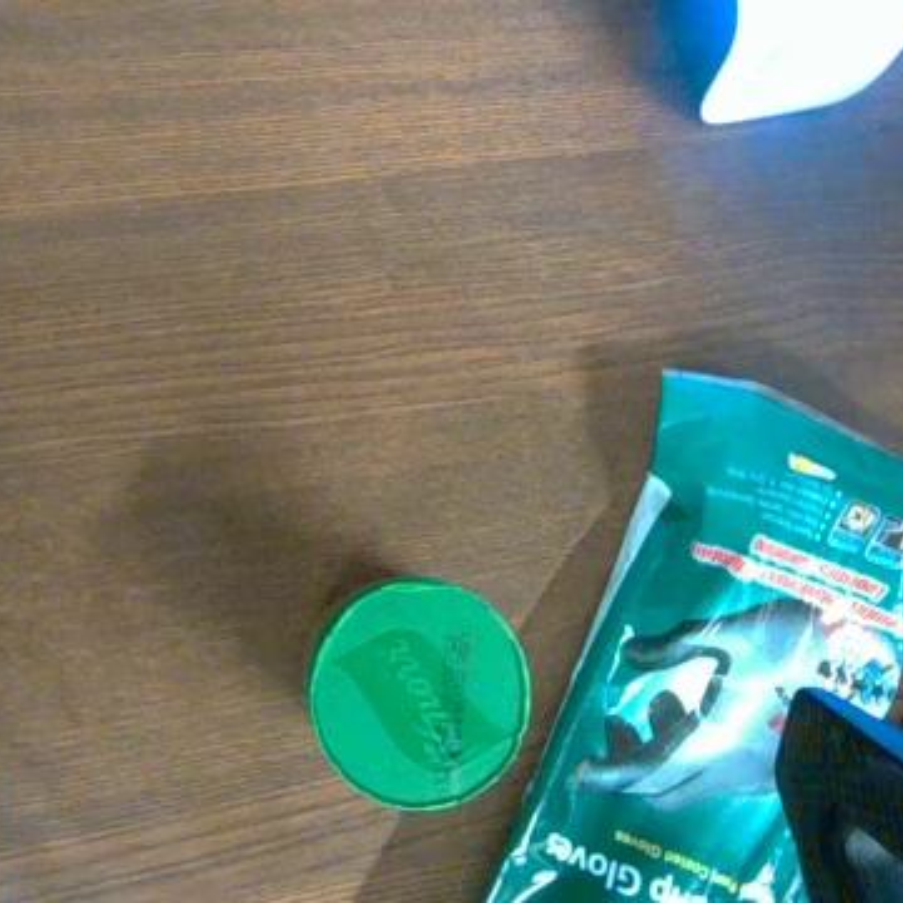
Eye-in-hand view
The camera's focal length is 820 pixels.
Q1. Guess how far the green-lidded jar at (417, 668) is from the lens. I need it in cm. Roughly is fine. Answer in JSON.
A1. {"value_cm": 24}

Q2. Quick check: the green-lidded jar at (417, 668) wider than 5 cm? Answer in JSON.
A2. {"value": true}

